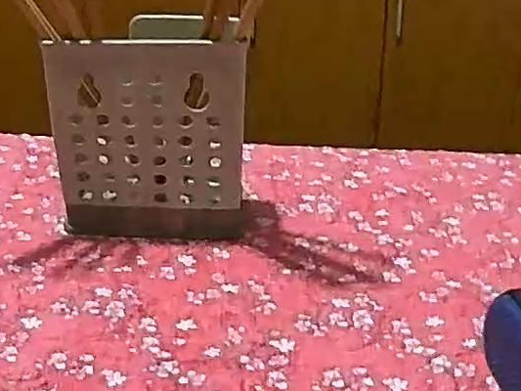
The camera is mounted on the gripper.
Should a centred tool travel towards or away from the left side of the frame to grab the perforated beige holder at pixel (147,115)?
A: towards B: away from
A
To hold on to the perforated beige holder at pixel (147,115) with a single half-width crop, which side should I cut away, right or left?
A: left B: right
B
